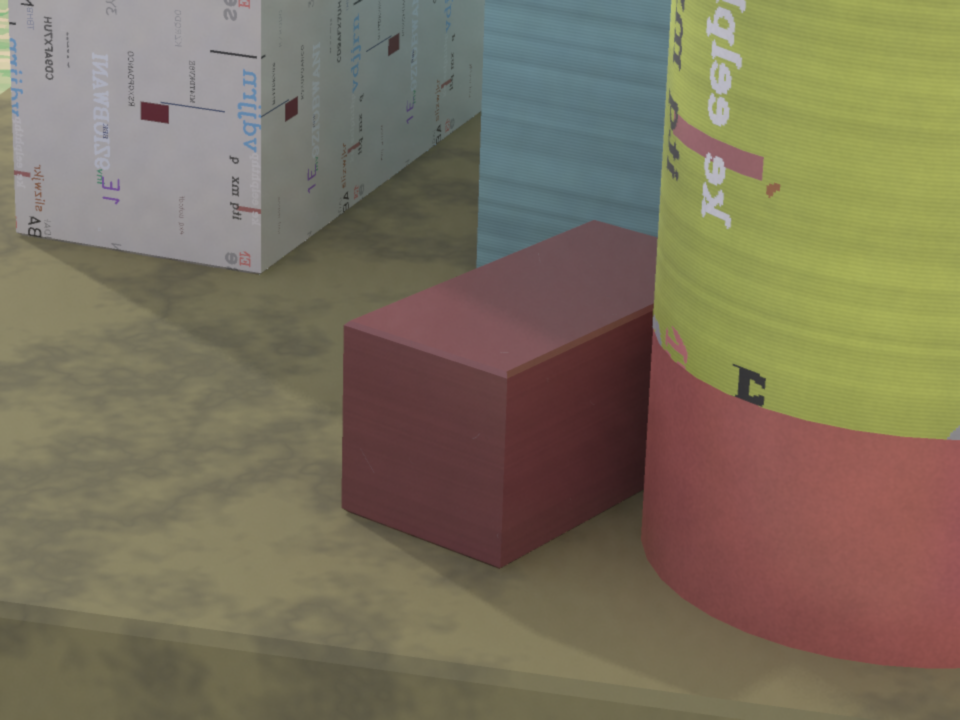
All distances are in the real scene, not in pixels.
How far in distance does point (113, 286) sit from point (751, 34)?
0.211 metres

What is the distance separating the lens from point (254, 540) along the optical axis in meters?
0.476

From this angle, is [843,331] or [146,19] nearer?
[843,331]

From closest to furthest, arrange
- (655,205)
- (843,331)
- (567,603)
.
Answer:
(843,331)
(567,603)
(655,205)

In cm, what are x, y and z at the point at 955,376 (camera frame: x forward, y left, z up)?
(42.1, -7.3, -0.3)

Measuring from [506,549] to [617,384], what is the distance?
3.7cm

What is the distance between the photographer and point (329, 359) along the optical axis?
0.553m

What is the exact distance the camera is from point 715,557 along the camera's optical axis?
1.478 feet

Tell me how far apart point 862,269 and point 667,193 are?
4.4 centimetres

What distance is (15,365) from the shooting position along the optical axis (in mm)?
545

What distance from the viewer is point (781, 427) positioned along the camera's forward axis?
0.434 metres

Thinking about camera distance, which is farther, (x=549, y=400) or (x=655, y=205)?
(x=655, y=205)

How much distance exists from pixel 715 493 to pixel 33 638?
0.374 ft

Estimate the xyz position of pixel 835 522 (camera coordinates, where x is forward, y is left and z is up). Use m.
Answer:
(0.434, -0.056, -0.026)

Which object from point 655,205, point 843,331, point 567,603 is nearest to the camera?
point 843,331

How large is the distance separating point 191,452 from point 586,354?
0.272ft

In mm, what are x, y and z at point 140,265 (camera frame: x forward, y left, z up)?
(600, 74, 21)

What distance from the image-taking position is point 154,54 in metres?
0.586

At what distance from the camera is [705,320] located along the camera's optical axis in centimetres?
44.0

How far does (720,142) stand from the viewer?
428mm

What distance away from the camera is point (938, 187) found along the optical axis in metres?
0.410

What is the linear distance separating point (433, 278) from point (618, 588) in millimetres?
150

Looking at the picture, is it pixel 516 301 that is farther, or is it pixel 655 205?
pixel 655 205
